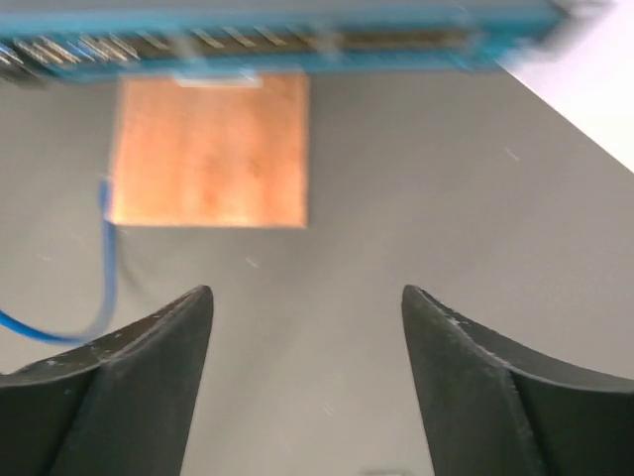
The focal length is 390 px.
Prompt: Does the surface at (269, 298) sit beyond the 9 inches mark from the camera? Return a boolean.
Response: true

Prompt: What's farther from the viewpoint: the surface at (122, 354) or the surface at (52, 241)?
Response: the surface at (52, 241)

Prompt: depth of the surface at (318, 298)
Response: roughly 17.4 inches

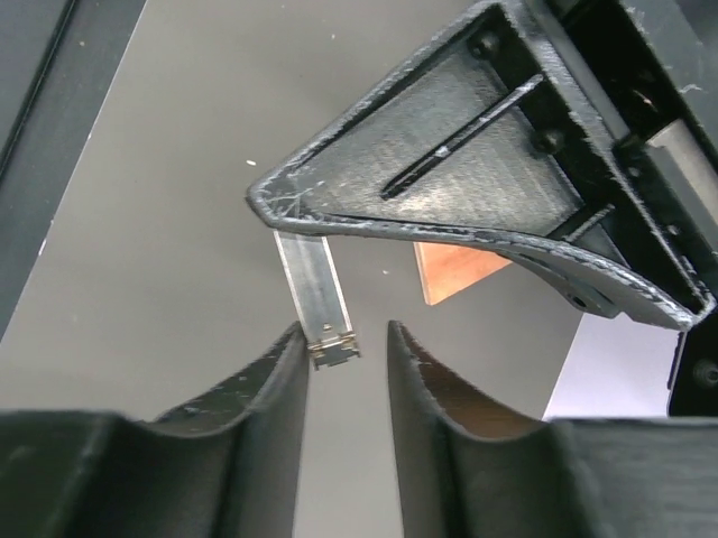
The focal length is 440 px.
Prompt: Does the surface at (185, 59) sit beyond the 24 inches mark from the camera? Return a boolean.
Response: false

Prompt: What's farther from the viewpoint: the surface at (11, 385) or the surface at (434, 57)?
Response: the surface at (11, 385)

Prompt: depth of the surface at (292, 56)
Response: roughly 15.3 inches

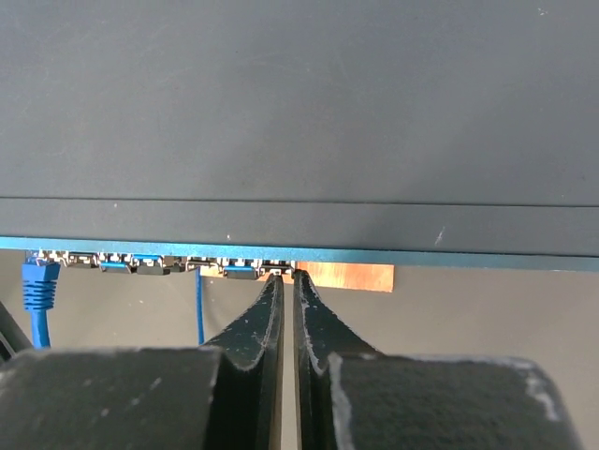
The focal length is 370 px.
Prompt: Does the surface at (498, 64) sit beyond the 10 inches mark from the camera? Return a boolean.
Response: false

Prompt: What's farther from the viewpoint: the surface at (473, 312) or the surface at (217, 44)?
Response: the surface at (473, 312)

Prompt: depth of the surface at (504, 191)
Response: roughly 4.6 inches

